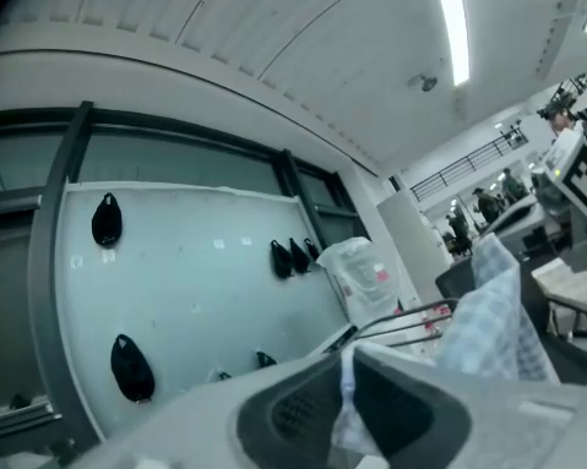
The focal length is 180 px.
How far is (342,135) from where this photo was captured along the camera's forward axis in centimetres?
236.1

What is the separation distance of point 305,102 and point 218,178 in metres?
1.190

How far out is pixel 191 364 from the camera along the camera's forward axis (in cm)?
65.9

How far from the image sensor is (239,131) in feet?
5.008

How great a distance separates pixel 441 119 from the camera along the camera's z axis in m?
2.185

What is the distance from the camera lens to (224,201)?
1232mm

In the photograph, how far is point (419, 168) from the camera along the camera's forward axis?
4.902 metres

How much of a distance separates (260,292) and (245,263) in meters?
0.185

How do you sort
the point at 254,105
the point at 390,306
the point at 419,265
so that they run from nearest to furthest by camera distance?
the point at 390,306
the point at 254,105
the point at 419,265

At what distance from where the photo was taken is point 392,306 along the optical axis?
0.748 meters

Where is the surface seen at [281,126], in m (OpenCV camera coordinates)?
(-0.141, -0.968, 1.610)

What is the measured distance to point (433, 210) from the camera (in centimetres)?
481.7

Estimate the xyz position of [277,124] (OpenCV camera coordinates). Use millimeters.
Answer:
(-171, -972, 1577)

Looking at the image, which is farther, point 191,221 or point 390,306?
point 191,221

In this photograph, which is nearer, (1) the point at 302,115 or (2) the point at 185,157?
(2) the point at 185,157

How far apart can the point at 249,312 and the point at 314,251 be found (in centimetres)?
71.2

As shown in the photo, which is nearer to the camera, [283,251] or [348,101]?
[283,251]

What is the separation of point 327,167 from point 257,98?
127.1 centimetres

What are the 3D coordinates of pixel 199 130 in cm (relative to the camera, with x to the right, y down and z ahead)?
(-73.5, -78.6, 132.5)

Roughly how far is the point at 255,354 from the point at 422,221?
6.666 feet

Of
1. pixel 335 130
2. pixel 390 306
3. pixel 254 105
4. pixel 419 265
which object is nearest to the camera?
pixel 390 306

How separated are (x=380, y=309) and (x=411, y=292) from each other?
1408 millimetres

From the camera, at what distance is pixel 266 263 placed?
1183 millimetres
